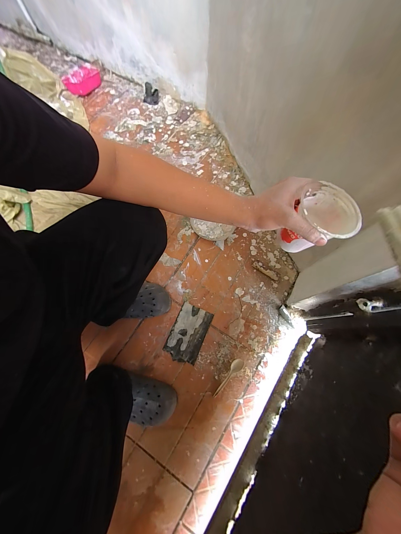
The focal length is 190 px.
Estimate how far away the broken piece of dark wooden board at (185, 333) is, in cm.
63.9
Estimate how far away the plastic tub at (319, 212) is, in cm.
31.5
